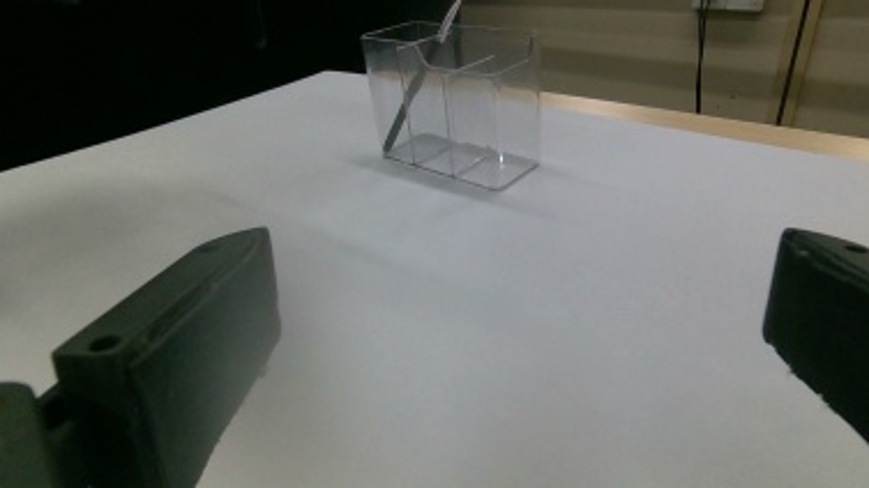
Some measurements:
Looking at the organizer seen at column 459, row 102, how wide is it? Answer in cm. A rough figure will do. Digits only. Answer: 13
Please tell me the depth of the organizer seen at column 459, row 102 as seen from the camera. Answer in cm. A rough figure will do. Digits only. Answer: 34
